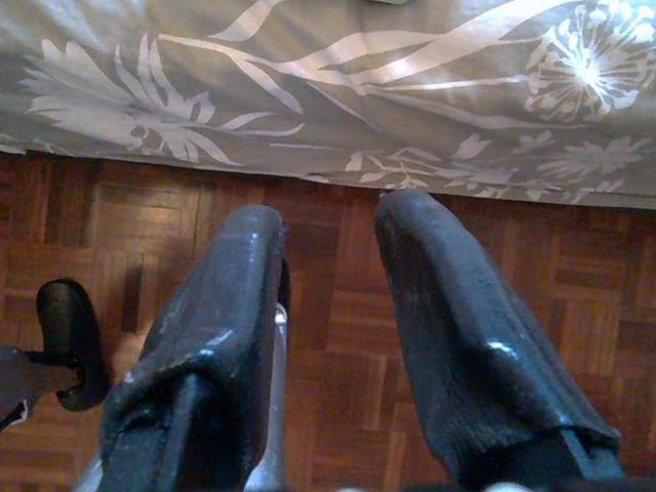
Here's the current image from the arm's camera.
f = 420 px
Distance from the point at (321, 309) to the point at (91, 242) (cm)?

I get 39.2cm.

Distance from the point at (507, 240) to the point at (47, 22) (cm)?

I get 69.8cm.

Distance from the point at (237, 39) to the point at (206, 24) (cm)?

I get 2.2cm.

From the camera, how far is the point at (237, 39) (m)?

I'd estimate 0.281m.

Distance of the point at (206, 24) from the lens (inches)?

Estimated at 10.8in.

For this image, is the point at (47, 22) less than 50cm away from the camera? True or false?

true

